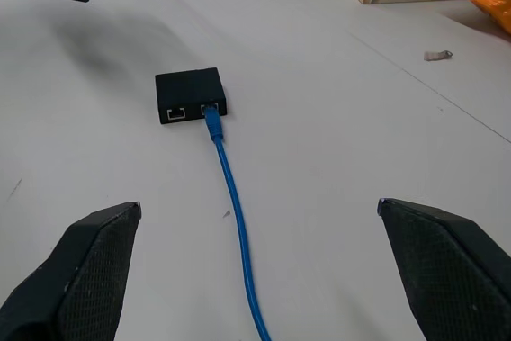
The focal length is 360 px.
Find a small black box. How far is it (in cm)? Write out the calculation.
Pixel: (184, 92)
Opposite edges: (157, 99), (222, 90)
Span in the image = √((222 - 157)² + (99 - 90)²) = 66 px
Real span ≈ 5.3 cm
Depth = focal length · real span / span in the image = 360 · 5.3 / 66 = 28.9 cm
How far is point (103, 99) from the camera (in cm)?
31.0
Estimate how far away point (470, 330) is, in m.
0.065
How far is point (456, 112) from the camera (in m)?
0.308
